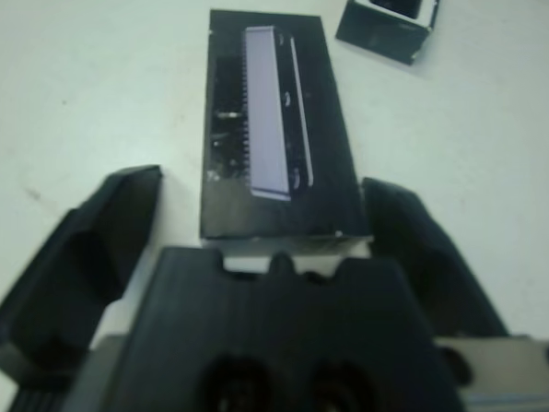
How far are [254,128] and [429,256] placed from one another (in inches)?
2.75

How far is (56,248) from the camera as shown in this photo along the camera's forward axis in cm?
6.2

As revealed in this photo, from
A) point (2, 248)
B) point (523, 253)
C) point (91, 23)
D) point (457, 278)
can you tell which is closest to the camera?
point (457, 278)

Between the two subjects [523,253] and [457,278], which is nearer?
[457,278]

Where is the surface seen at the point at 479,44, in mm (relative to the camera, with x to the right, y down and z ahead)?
(140, -110, 186)

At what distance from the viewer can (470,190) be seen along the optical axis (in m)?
0.135

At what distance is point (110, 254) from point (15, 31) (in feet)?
0.542

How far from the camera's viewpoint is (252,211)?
0.290 ft

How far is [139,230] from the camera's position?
0.311 ft

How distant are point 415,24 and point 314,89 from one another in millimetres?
85

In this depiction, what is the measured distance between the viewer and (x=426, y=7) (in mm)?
156

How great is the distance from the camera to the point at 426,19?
0.495 feet

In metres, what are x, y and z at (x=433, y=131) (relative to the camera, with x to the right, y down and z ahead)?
(0.085, -0.040, 0.148)

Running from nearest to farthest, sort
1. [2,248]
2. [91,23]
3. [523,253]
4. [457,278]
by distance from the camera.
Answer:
[457,278] < [2,248] < [523,253] < [91,23]

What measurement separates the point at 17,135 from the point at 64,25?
79mm

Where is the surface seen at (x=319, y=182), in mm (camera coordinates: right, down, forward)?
(15, -8, 95)

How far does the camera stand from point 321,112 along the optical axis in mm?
109

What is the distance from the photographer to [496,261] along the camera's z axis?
122mm

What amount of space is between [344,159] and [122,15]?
0.531 ft

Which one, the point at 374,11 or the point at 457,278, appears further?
the point at 374,11

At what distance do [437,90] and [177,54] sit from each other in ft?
0.493

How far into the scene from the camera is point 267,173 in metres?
0.094

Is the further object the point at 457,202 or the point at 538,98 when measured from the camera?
the point at 538,98
